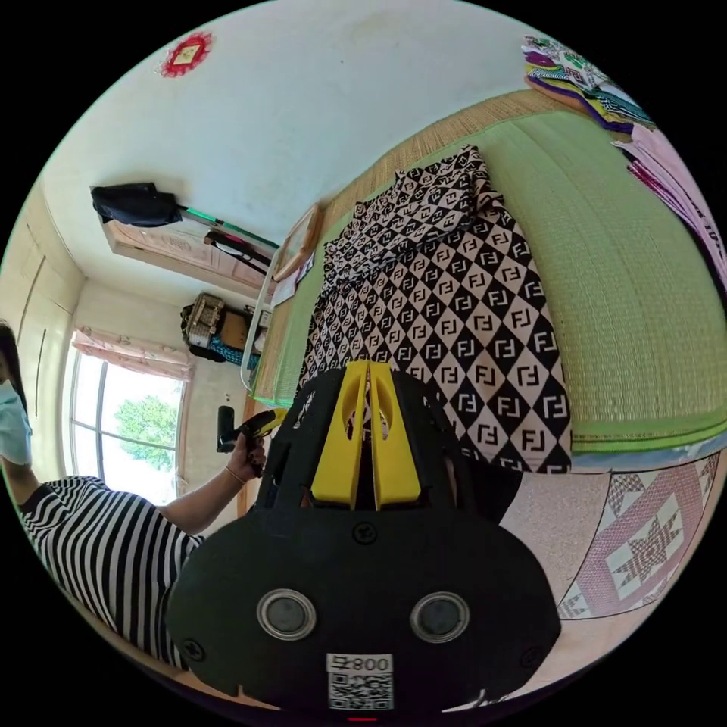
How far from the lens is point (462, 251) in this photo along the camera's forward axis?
258mm

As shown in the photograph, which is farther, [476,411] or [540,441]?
[476,411]

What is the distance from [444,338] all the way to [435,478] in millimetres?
220

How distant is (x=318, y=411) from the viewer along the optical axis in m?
0.09

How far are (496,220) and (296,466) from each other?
13.89 inches

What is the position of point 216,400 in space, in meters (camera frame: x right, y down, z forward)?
(-1.901, 0.399, 2.322)

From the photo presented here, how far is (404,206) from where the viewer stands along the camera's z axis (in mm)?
364

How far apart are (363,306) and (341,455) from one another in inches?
14.52

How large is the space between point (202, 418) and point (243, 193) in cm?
255.1

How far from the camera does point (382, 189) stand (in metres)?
0.47

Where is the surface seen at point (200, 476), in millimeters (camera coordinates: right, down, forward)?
(-2143, 1385, 2055)

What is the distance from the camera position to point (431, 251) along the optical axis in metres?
0.30

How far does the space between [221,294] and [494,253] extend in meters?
2.24

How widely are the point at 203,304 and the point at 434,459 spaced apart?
2.34 m

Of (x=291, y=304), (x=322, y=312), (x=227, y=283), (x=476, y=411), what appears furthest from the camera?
(x=227, y=283)

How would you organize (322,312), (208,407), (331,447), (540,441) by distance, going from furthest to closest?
(208,407) → (322,312) → (540,441) → (331,447)

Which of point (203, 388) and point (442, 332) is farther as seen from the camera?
point (203, 388)

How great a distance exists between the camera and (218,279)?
1.56 metres

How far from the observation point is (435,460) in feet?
0.22

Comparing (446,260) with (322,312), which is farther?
(322,312)

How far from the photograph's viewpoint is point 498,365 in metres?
0.20

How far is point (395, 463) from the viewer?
6.9cm

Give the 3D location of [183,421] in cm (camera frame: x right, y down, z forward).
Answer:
(-225.8, 64.1, 202.4)
